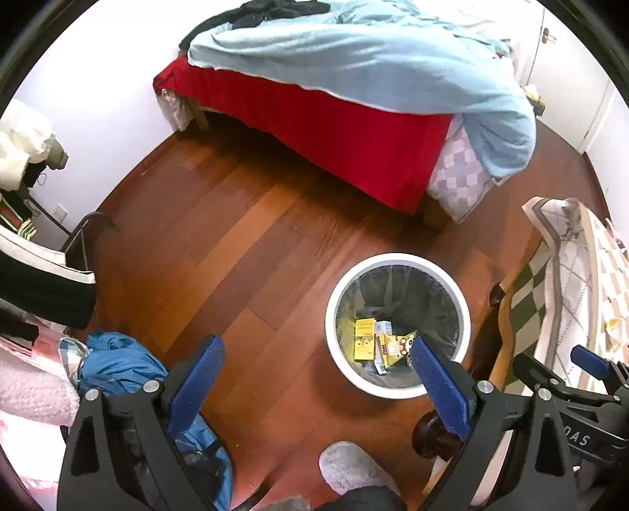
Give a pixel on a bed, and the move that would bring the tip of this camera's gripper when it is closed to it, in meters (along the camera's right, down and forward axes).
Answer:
(334, 118), offset (0.048, -0.434, 0.429)

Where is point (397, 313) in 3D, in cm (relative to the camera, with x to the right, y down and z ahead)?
(19.8, 11.5, 56.2)

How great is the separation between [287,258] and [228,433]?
0.563 metres

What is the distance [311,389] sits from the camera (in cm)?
57.5

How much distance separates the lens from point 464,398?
6.3 centimetres

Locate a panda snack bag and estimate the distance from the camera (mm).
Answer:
[397,348], 515 mm

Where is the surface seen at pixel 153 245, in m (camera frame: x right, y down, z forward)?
(-0.674, -0.089, 0.824)

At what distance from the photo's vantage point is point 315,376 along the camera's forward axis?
59.0cm

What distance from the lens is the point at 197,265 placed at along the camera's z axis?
76.4cm

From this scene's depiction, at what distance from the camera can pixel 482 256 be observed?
69.4cm

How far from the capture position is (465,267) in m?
0.684

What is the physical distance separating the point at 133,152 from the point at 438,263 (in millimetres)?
1610

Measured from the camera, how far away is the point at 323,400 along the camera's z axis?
1.837 feet

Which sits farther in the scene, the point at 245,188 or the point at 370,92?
the point at 245,188

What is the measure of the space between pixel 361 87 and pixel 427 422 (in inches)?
32.80

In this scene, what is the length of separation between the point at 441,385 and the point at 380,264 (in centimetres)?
35.7

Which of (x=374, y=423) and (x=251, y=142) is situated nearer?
(x=374, y=423)

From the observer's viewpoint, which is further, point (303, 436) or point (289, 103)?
point (289, 103)

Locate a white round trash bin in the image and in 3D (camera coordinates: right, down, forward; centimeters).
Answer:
(397,389), at (12.3, 18.8, 32.2)

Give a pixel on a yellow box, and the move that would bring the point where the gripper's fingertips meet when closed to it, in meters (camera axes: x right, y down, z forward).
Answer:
[364, 339], offset (0.115, 0.141, 0.430)

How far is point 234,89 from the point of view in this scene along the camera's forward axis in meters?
0.677
